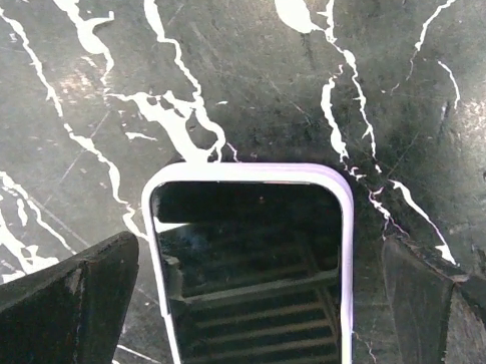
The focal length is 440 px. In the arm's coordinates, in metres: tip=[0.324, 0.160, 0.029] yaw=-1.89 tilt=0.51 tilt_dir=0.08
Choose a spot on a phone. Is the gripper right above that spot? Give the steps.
Phone: at (250, 220)
Going straight down, the gripper lands at: (264, 232)
Gap right in the picture ≈ -0.005 m
Gap up in the picture ≈ 0.003 m
Picture right, in the arm's axes = (cos(yaw), sin(yaw)) = (cos(-1.89), sin(-1.89)) = (-0.314, -0.949)
Picture up, in the arm's axes = (-sin(yaw), cos(yaw)) = (0.949, -0.314)
Move = gap right * picture right + gap up * picture up = -0.005 * (-0.314, -0.949) + 0.003 * (0.949, -0.314) = (0.004, 0.004) m
New position = tip + move = (0.324, 0.160) + (0.004, 0.004) = (0.328, 0.164) m
Distance to move = sqrt(0.004^2 + 0.004^2) = 0.006 m
Lined up (within 0.02 m)? 0.006 < 0.02, so yes
